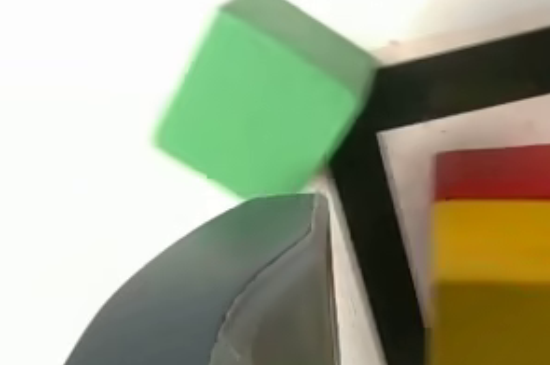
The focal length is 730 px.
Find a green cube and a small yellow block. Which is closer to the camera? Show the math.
Green cube: at (271, 95), depth ≈ 17.2 cm
Small yellow block: at (536, 276), depth ≈ 14.5 cm
Comparison: 14.5 < 17.2
Answer: small yellow block
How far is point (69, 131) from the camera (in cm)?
22.7
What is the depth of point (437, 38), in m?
0.20
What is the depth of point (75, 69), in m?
0.22
